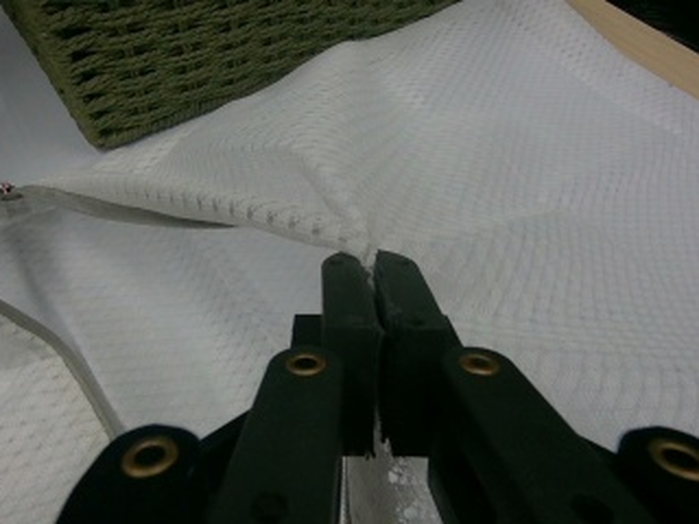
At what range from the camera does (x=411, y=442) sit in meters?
0.081

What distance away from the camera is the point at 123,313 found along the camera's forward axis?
0.216m

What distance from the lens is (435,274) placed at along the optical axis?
0.801 ft

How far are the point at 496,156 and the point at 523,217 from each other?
1.90 inches

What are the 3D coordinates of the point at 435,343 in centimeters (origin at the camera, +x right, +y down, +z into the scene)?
(1.4, 1.3, 7.9)

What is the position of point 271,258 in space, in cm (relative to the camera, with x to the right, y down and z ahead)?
(-4.0, -0.2, 24.0)

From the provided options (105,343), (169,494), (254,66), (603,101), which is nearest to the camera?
(169,494)

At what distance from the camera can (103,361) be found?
0.665 ft

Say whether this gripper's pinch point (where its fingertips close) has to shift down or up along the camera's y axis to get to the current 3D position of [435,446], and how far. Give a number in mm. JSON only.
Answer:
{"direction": "down", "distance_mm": 23}

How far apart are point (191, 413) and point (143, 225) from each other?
0.342 feet

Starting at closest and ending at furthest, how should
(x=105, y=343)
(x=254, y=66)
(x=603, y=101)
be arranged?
1. (x=105, y=343)
2. (x=254, y=66)
3. (x=603, y=101)

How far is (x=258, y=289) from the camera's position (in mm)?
230

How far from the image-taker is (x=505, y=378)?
0.069 meters

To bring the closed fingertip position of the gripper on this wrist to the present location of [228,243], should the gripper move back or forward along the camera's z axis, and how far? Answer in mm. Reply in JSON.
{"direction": "forward", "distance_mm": 130}

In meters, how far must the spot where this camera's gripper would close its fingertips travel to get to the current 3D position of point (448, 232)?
0.158

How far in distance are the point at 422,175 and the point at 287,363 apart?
0.743 feet

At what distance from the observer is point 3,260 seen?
225 mm

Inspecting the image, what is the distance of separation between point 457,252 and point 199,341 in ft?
0.451

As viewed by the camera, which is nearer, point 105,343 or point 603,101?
point 105,343

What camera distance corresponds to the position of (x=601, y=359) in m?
0.226

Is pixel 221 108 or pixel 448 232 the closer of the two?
pixel 448 232

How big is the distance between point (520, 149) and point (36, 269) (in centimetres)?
28.3

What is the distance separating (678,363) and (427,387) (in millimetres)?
207

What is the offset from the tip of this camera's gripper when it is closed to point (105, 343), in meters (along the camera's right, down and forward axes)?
(-0.112, 0.030, 0.095)

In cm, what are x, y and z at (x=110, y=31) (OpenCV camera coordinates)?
(-11.8, -11.4, 22.7)

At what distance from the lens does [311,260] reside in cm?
24.2

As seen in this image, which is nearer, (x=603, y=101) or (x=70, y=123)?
(x=70, y=123)
